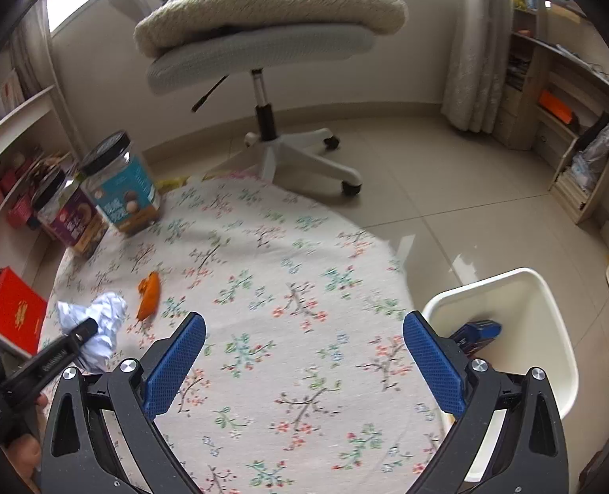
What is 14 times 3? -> 42
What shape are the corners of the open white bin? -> The corners of the white bin are rounded.
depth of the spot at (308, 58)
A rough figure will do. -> approx. 352 millimeters
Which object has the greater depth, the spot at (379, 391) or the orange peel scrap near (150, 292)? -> the orange peel scrap near (150, 292)
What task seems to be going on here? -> It looks like small scraps are being cleared off the table into a bin.
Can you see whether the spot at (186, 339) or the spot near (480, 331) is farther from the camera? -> the spot near (480, 331)
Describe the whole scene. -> A gripper with blue pads reaches over a table covered by a white floral cloth, which holds two dark-lidded jars, a crumpled pale item and a small orange piece. An open white bin with something blue inside sits to the right. Behind the table are a wheeled chair, a tiled floor, curtains and shelves.
